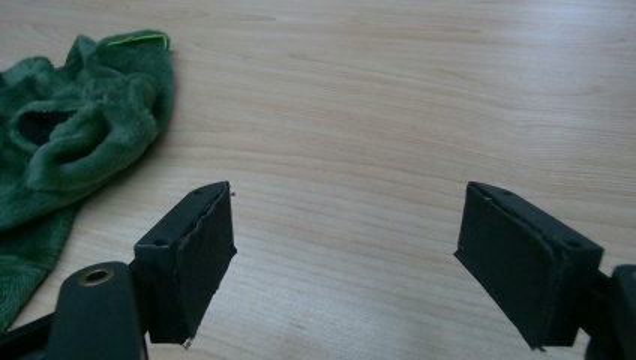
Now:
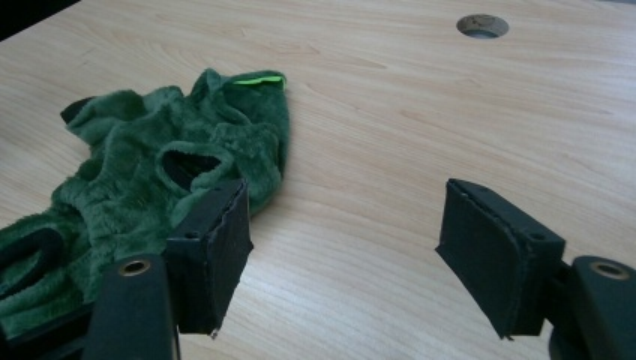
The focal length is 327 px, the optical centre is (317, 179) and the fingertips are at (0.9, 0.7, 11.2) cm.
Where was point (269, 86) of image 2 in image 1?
[147, 44]
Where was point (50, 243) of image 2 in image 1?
out of view
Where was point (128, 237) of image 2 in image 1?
out of view
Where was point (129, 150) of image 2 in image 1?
out of view
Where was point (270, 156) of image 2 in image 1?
[139, 100]
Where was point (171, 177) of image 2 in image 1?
[29, 139]
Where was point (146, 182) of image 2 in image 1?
[0, 149]
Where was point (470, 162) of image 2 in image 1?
[355, 88]
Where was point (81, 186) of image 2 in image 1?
out of view
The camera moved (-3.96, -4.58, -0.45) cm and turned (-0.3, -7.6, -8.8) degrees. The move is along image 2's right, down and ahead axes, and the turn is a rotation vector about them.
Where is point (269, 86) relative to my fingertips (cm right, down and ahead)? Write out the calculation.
Match in image 1: (147, 44)
Lens distortion: small
With the camera's turn undone = (147, 44) rotated by (0.3, 7.6, 8.8) degrees = (219, 29)
Disparity in y = 29 - 86 = -57 px
Pixels from centre = 29 - 179 = -150 px
Depth = (focal length · move down - pixels from centre · move ahead) / disparity = (327 · (-4.58) - (-150) · (-0.45)) / (-57) = (-1497.66 - 67.5) / (-57) = -1565.16 / (-57) = 27.5 cm
Right of the camera = (x - centre x) · depth / focal length = (269 - 317) · 27.5 / 327 = -4.0 cm
Down from the camera = (y - centre y) · depth / focal length = (86 - 179) · 27.5 / 327 = -7.8 cm
Offset = (right, down, depth) - fingertips = (-4.0, -7.8, 27.5) - (0.9, 0.7, 11.2) = (-4.9, -8.5, 16.3) cm
Between the fingers? no
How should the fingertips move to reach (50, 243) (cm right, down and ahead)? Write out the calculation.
Match in image 1: out of view, so can't triangulate
Depth ≈ 18.1 cm
Right of the camera ≈ -15.0 cm
Down from the camera ≈ 3.6 cm
Offset = (right, down, depth) - fingertips = (-15.0, 3.6, 18.1) - (0.9, 0.7, 11.2) = (-15.9, 2.9, 6.9) cm
Between the fingers? no
